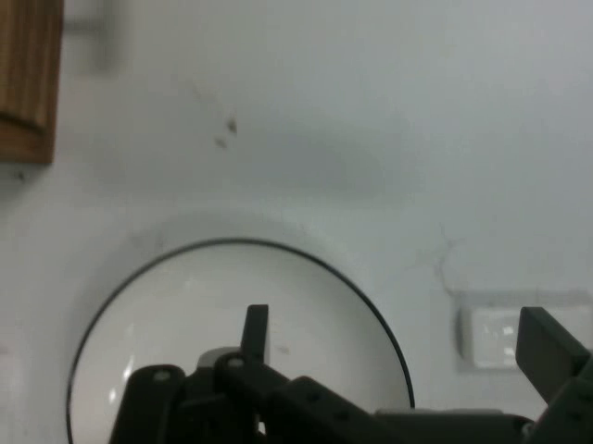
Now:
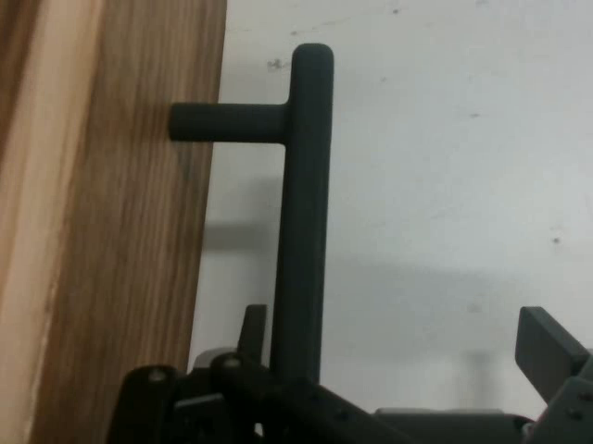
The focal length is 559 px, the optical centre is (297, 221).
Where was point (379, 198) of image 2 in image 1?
out of view
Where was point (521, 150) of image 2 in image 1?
out of view
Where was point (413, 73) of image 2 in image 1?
out of view
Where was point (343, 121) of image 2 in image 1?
out of view
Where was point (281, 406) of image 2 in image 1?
on the gripper
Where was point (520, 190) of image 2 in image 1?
out of view
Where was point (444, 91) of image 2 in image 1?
out of view
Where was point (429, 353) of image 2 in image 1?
out of view
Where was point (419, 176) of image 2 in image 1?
out of view
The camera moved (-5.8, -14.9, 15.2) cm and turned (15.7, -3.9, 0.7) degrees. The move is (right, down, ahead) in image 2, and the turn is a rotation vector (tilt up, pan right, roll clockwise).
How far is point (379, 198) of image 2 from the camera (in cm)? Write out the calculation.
In image 1: out of view, so can't triangulate
Depth: about 25.1 cm
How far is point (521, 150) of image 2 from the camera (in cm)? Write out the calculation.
In image 1: out of view, so can't triangulate
Depth: about 24.9 cm
